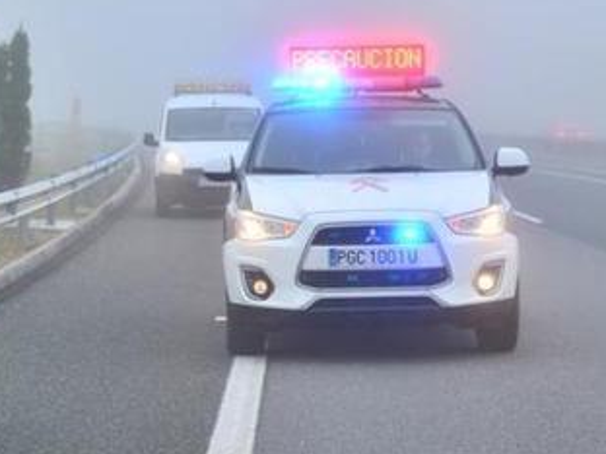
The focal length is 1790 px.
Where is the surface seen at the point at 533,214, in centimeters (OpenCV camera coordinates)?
(370, -21, 2907)

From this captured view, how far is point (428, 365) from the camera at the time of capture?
39.2 feet

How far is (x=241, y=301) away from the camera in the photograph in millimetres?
12166

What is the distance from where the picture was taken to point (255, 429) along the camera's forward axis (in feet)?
31.0

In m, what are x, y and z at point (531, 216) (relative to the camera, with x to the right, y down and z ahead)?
(3.60, -0.18, 28.58)

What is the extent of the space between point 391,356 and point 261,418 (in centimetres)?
276

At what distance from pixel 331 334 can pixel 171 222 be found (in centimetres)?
1433

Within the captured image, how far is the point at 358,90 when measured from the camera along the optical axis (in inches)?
572

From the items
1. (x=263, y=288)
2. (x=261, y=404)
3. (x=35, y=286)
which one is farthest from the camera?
(x=35, y=286)

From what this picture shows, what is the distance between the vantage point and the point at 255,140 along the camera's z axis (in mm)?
13610

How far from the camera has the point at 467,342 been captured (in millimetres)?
13181

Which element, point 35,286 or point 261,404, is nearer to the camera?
point 261,404

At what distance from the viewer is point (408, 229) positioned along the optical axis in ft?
39.9

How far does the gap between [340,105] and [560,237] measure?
10.5 m

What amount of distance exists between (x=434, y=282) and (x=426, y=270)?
0.30ft

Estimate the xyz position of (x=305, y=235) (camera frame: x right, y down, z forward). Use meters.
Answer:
(0.02, 0.06, 12.15)

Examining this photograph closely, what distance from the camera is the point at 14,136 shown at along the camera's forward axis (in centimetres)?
3709

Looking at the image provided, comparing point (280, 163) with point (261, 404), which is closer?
point (261, 404)

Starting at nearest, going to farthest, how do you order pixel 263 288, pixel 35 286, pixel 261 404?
pixel 261 404, pixel 263 288, pixel 35 286

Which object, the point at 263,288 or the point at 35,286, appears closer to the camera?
the point at 263,288

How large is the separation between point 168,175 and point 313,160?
1595 cm

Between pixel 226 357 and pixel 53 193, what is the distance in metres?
11.8

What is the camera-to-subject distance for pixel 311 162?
43.7 ft
